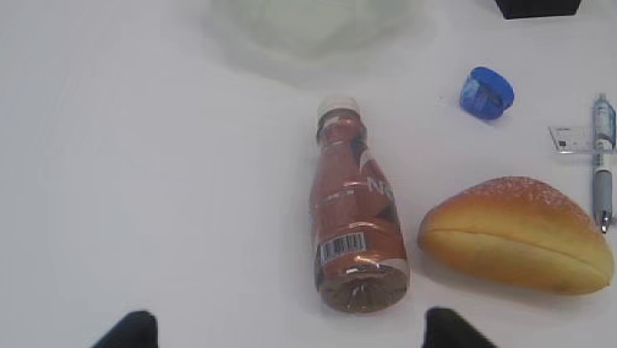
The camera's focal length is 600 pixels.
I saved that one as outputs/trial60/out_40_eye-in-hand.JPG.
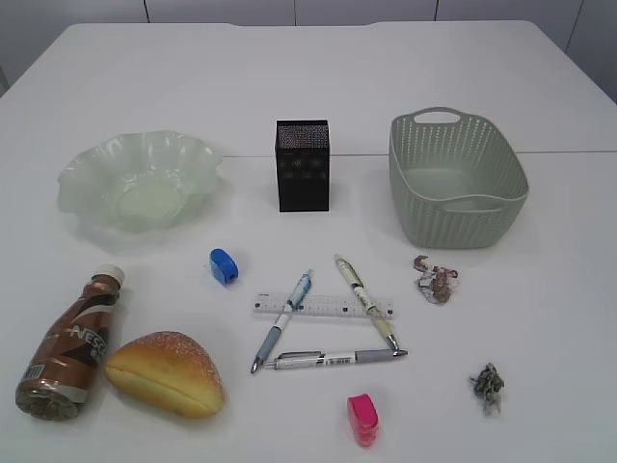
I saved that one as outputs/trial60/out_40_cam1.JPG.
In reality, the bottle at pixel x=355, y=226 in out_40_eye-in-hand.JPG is 55 mm wide.
